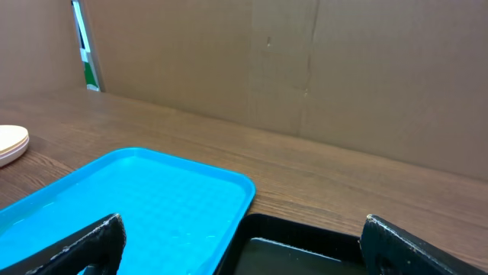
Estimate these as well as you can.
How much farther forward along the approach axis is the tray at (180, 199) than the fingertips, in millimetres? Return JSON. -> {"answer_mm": 245}
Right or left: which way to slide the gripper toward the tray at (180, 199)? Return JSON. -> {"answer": "left"}
